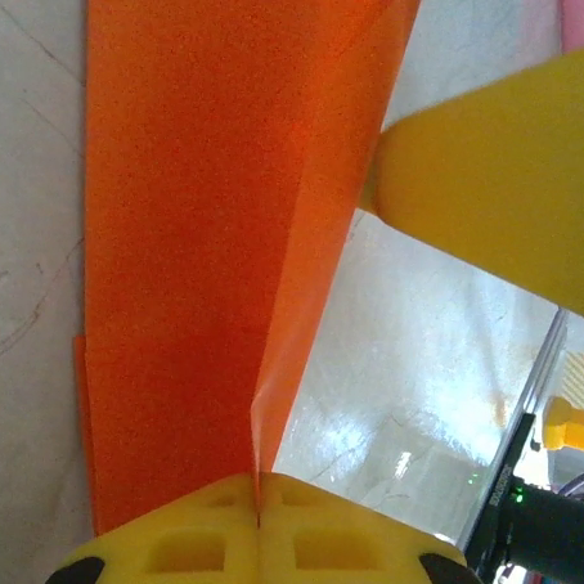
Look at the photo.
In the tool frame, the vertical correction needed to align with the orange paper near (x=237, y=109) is 6 centimetres up.
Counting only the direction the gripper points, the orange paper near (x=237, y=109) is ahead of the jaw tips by 4 centimetres.
